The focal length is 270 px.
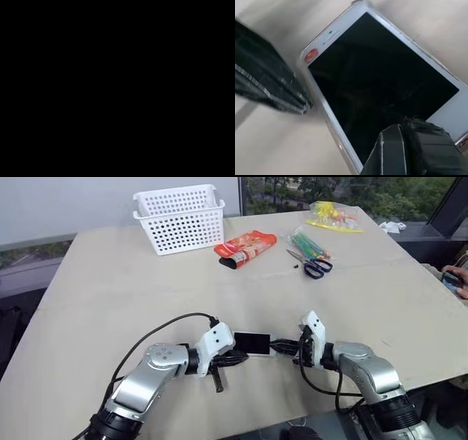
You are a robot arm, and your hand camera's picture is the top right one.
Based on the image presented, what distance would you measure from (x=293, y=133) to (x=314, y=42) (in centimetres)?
5.8

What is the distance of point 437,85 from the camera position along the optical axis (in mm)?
110

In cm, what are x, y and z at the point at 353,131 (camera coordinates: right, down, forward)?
(0.1, 1.9, 11.5)

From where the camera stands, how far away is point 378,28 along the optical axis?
0.491ft

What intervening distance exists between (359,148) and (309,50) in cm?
8.0

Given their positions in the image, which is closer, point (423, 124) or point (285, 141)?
point (423, 124)

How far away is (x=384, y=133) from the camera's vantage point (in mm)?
79

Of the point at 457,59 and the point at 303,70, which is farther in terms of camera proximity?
the point at 303,70

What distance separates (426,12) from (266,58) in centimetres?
8.6

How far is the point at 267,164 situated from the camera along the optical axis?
141mm

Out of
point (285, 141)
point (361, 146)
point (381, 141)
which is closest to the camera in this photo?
point (381, 141)

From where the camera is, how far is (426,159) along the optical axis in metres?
0.064

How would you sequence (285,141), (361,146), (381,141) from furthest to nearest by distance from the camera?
(285,141) → (361,146) → (381,141)

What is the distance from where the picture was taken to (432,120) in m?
0.102

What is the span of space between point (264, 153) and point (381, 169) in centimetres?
10.0

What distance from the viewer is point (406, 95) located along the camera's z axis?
0.114 meters

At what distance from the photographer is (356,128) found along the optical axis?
115mm

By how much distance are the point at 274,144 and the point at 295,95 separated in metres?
0.037

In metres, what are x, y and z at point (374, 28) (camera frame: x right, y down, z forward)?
(0.013, -0.032, 0.152)

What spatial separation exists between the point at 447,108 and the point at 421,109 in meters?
0.010

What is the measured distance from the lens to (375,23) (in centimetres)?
15.3

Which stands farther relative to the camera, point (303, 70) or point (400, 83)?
point (303, 70)

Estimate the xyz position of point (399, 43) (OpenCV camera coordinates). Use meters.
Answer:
(0.024, -0.022, 0.135)
